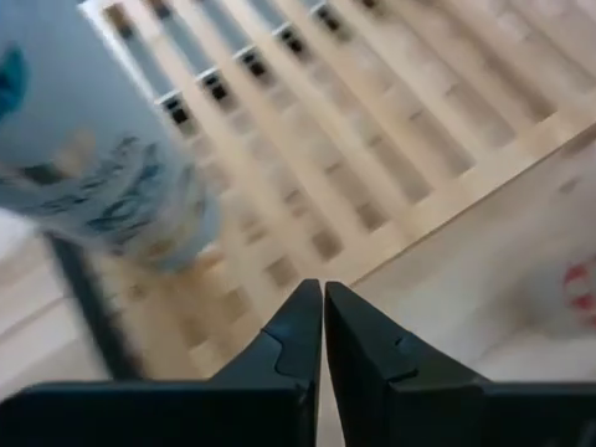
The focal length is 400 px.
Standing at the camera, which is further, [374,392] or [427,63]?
[427,63]

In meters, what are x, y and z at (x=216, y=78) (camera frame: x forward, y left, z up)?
(0.241, 0.049, 0.087)

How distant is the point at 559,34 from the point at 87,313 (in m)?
0.412

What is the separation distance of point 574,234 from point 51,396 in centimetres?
42.4

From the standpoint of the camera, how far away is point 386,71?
23.7 centimetres

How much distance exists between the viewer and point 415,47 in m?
0.240

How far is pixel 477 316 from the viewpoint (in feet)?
1.143

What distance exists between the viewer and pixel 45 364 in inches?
14.03

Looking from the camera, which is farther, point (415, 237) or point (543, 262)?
point (543, 262)

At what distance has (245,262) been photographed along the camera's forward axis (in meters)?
0.204

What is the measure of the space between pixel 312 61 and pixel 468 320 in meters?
0.251

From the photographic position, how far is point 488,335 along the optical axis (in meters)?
0.343

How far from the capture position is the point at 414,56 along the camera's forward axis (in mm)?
237

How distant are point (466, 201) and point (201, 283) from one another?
140 millimetres

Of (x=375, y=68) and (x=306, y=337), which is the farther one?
(x=375, y=68)

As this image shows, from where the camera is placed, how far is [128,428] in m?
0.035

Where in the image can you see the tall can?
[71, 148]

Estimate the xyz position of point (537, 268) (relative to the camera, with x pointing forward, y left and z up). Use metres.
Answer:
(0.356, -0.209, -0.040)
